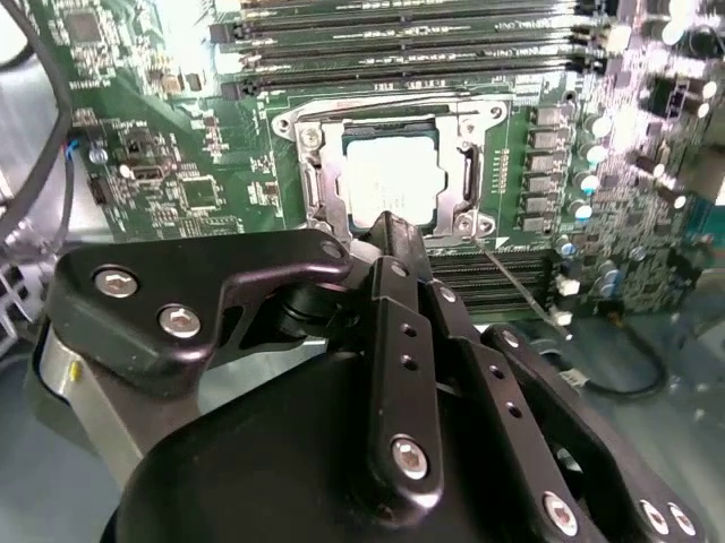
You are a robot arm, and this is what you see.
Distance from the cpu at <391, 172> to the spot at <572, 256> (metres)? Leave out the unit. 0.110
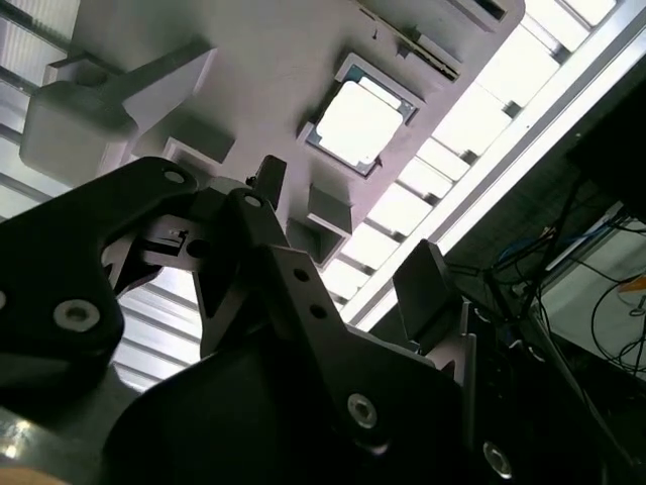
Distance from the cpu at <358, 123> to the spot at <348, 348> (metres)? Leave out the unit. 0.192
